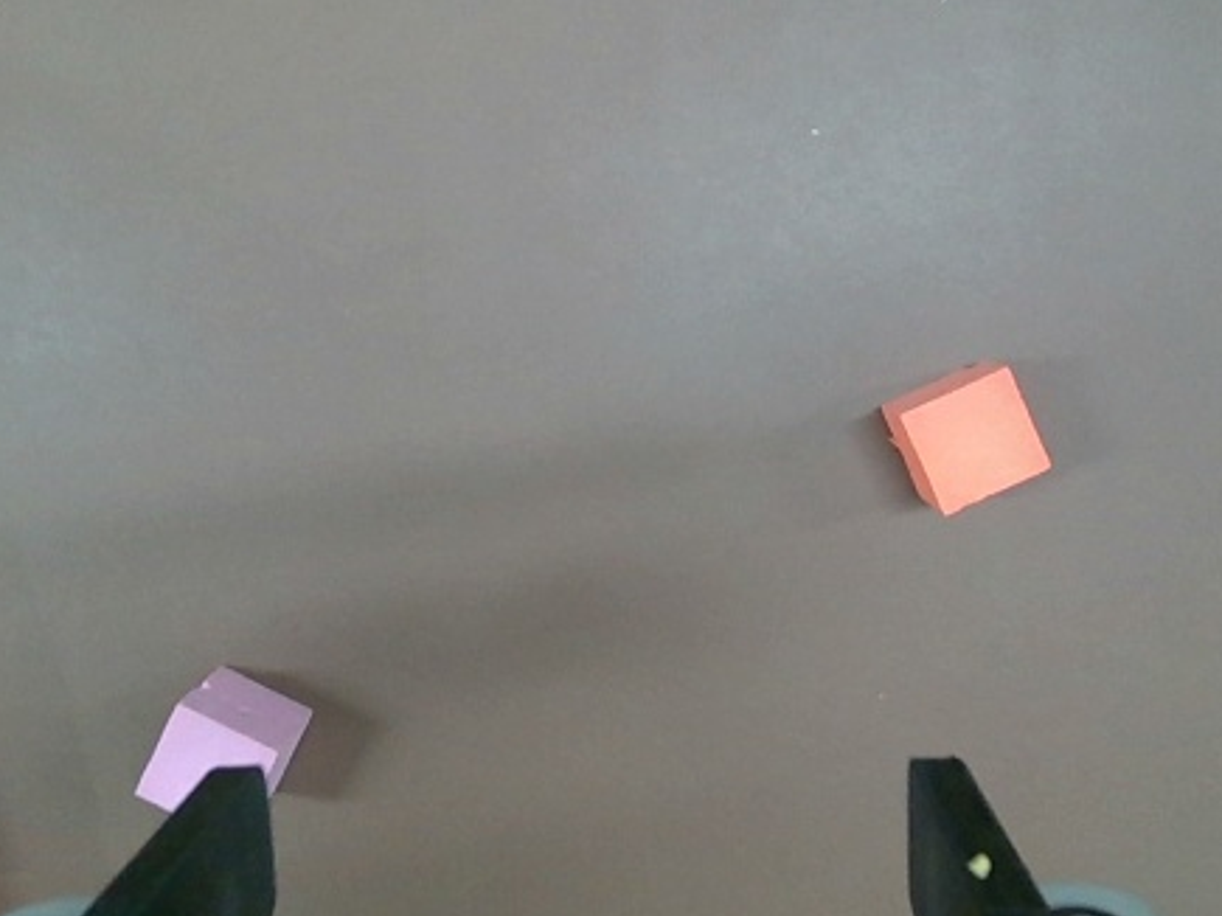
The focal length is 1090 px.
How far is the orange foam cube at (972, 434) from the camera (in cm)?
55.8
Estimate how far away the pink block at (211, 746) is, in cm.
59.7
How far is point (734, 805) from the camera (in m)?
0.65
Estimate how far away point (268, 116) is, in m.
0.62
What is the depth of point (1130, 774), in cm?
63.6
